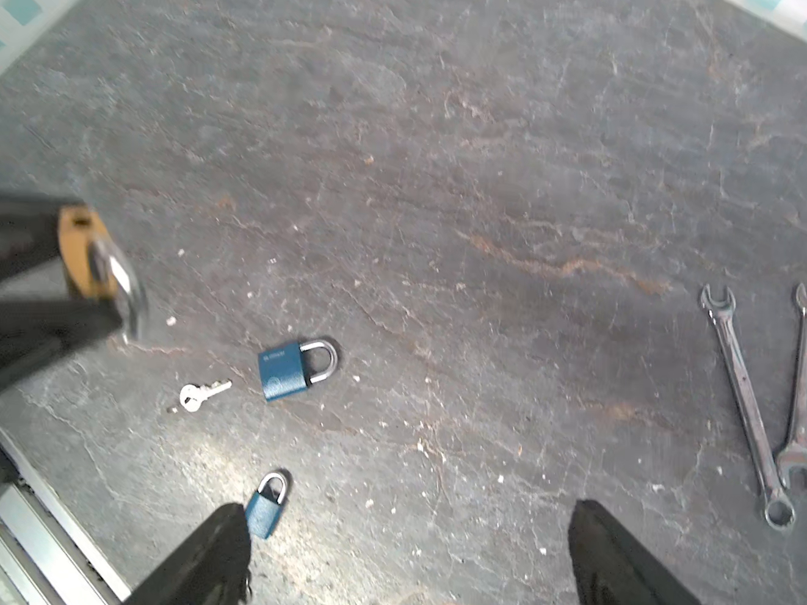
Based on the photo, the length of the blue metal padlock at pixel [279, 364] is estimated at 6.2 centimetres.
The distance between the lens and the wrench at pixel [776, 503] is 29.2 centimetres.
The Euclidean distance from the small silver key at pixel [194, 394] to the blue metal padlock at pixel [279, 364] measures 7.9 centimetres.
